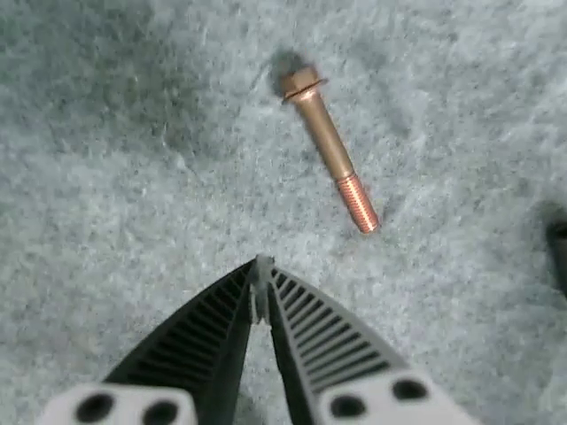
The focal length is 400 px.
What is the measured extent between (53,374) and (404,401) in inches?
7.17

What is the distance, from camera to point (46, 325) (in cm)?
18.6

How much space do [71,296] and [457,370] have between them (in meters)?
0.186

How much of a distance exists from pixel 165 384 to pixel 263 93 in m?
0.124

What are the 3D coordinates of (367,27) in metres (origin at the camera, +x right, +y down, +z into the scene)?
(0.035, -0.076, 0.165)

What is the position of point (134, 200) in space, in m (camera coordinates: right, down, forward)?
(-0.065, -0.005, 0.175)

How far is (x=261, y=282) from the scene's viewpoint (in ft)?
0.388

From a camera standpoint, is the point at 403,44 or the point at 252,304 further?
the point at 403,44

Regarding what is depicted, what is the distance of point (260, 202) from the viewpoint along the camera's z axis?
17.7cm

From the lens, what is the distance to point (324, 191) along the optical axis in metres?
0.177

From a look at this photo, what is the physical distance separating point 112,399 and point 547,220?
189 mm

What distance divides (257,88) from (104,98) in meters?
0.064

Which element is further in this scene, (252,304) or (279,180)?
(279,180)

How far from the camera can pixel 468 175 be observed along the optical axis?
177 millimetres

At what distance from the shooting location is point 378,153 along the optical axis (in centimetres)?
17.5

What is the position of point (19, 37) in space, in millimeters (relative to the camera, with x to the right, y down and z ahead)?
(-108, -72, 164)

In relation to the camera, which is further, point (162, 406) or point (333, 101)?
point (333, 101)

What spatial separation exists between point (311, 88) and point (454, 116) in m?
0.065

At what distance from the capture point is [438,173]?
0.580 feet

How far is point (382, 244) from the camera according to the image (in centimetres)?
18.3

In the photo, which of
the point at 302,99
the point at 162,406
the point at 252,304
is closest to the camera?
the point at 162,406

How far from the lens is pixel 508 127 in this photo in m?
0.173

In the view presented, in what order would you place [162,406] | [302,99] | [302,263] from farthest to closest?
[302,263] > [302,99] > [162,406]
